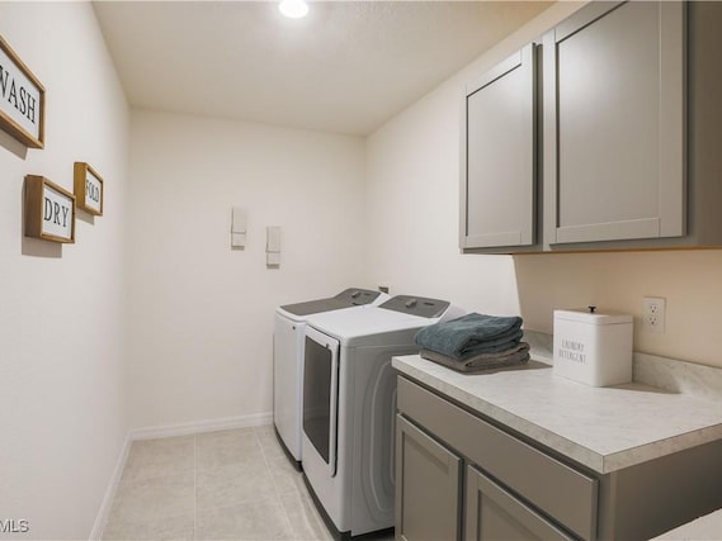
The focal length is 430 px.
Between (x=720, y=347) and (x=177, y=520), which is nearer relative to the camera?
(x=720, y=347)

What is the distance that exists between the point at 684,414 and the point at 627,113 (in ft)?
2.71

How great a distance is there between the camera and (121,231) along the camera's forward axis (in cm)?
261

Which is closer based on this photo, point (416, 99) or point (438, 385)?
point (438, 385)

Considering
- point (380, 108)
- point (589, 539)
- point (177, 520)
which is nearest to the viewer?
point (589, 539)

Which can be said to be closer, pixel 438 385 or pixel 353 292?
pixel 438 385

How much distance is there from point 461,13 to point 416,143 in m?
1.00

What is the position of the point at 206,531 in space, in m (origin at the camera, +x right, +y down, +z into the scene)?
(-0.74, 1.25, 2.00)

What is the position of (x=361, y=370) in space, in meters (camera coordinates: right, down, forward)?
(0.00, 0.46, 1.94)

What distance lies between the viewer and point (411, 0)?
179 centimetres

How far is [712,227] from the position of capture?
1.08m

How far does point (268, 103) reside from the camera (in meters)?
2.84

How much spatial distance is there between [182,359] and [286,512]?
1.43 metres

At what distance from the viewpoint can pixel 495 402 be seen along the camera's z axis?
1220 mm

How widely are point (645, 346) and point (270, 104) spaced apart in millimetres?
2517

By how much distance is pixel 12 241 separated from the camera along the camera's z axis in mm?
1017

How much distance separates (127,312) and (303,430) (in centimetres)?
149

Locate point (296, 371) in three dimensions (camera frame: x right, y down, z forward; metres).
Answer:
(-0.39, 0.61, 2.53)

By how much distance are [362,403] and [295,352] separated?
74cm

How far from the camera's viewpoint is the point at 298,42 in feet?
6.83

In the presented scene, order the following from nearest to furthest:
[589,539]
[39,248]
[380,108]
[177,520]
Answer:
[589,539] < [39,248] < [177,520] < [380,108]

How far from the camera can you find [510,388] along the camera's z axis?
1.37 m

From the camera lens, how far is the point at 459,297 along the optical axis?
241 cm
